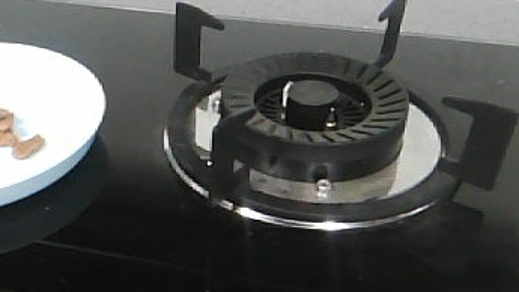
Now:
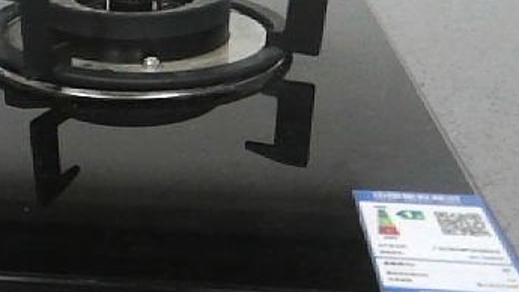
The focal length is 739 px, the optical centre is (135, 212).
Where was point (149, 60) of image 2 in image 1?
[322, 184]
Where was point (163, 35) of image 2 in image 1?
[337, 159]
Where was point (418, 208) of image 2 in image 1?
out of view
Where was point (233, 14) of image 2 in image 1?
[408, 106]
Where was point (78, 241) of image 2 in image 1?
out of view
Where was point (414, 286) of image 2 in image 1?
out of view
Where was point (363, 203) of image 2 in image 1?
out of view
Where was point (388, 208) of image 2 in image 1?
out of view
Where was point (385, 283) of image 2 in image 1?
out of view
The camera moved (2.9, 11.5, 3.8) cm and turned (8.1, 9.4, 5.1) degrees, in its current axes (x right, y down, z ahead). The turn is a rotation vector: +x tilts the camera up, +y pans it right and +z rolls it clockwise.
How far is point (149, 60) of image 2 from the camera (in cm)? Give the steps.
In image 1: (322, 184)
Lens distortion: small
Without the rotation = (322, 184) rotated by (-8.1, -9.4, -5.1) degrees = (199, 277)
Shift in y = 277 − 60 = 217 px
Pixels from centre = 277 − 212 = 65 px
Depth = (focal length × move down − pixels from centre × move ahead) ÷ shift = (739 × 11.5 − 65 × 3.8) ÷ 217 = (8498.5 − 247) ÷ 217 = 8251.5 ÷ 217 = 38.0 cm
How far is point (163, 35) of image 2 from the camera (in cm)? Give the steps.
In image 1: (337, 159)
Lens distortion: small
Without the rotation = (337, 159) rotated by (-8.1, -9.4, -5.1) degrees = (210, 252)
Shift in y = 252 − 35 = 217 px
Pixels from centre = 252 − 212 = 40 px
Depth = (focal length × move down − pixels from centre × move ahead) ÷ shift = (739 × 11.5 − 40 × 3.8) ÷ 217 = (8498.5 − 152) ÷ 217 = 8346.5 ÷ 217 = 38.5 cm
